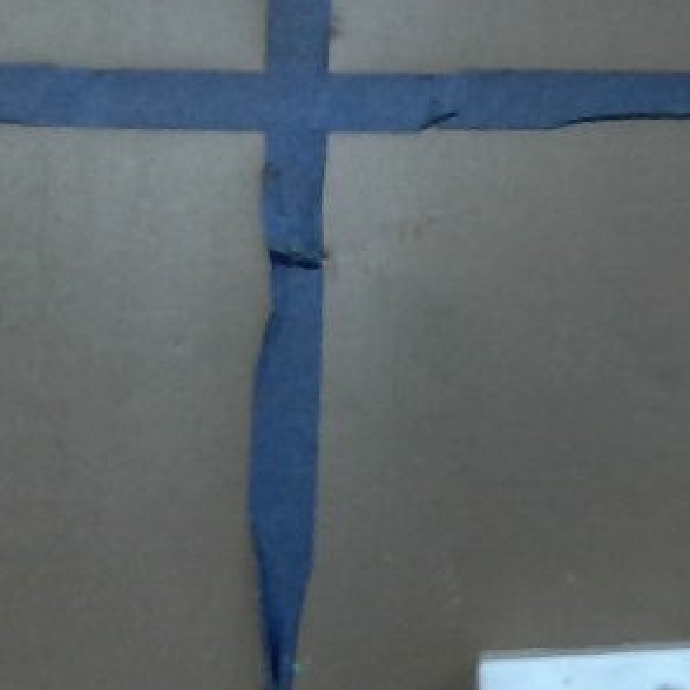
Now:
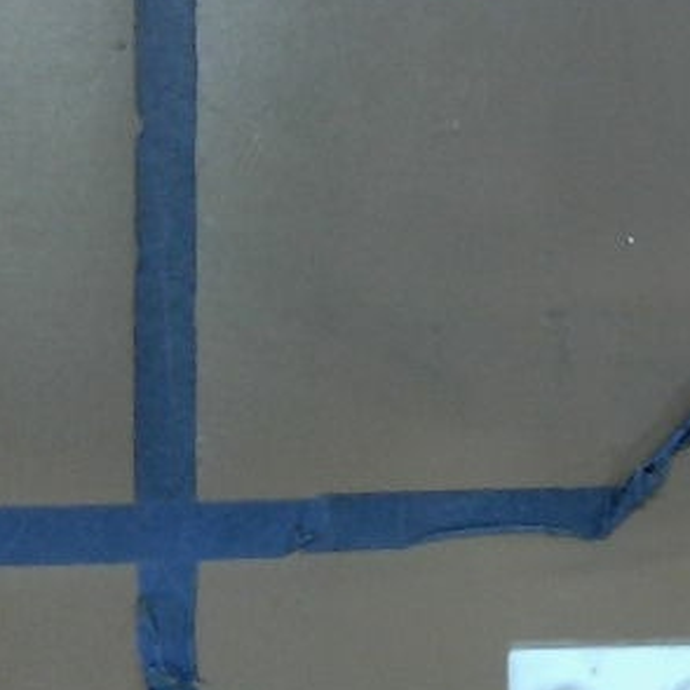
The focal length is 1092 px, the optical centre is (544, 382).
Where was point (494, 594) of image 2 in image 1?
[650, 182]
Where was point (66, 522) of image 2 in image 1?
[195, 85]
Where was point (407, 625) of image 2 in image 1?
[552, 209]
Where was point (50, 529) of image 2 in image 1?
[178, 92]
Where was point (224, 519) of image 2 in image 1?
[357, 90]
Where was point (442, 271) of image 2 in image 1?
out of view
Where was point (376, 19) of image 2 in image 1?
out of view
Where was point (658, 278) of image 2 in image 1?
out of view
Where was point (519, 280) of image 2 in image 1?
out of view
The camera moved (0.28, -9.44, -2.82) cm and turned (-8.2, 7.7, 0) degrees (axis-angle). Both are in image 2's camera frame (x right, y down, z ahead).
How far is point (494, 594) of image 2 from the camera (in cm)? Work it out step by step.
Match in image 1: (650, 182)
Lens distortion: small
With the camera's turn undone = (650, 182) rotated by (8.2, -7.7, 0) degrees = (504, 16)
Shift in y = 16 - 594 = -578 px
Pixels from centre = 16 - 382 = -366 px
Depth = (focal length × move down - pixels from centre × move ahead) / shift = (1092 × (-9.44) - (-366) × (-2.82)) / (-578) = (-10308.48 - 1032.12) / (-578) = -11340.6 / (-578) = 19.6 cm
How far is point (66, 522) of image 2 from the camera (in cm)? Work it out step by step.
Match in image 1: (195, 85)
Lens distortion: small
With the camera's turn undone = (195, 85) rotated by (8.2, -7.7, 0) degrees = (1, -114)
Shift in y = -114 - 522 = -636 px
Pixels from centre = -114 - 382 = -496 px
Depth = (focal length × move down - pixels from centre × move ahead) / shift = (1092 × (-9.44) - (-496) × (-2.82)) / (-636) = (-10308.48 - 1398.72) / (-636) = -11707.2 / (-636) = 18.4 cm
